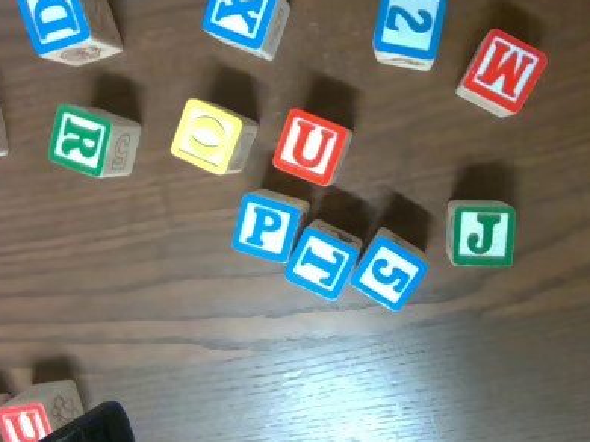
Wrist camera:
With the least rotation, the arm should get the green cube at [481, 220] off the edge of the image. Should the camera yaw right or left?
Left.
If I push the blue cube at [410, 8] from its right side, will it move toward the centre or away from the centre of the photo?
Toward the centre.
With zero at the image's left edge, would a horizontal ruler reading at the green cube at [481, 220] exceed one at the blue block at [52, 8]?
Yes.
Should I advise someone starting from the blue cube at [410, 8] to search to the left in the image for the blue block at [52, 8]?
Yes.
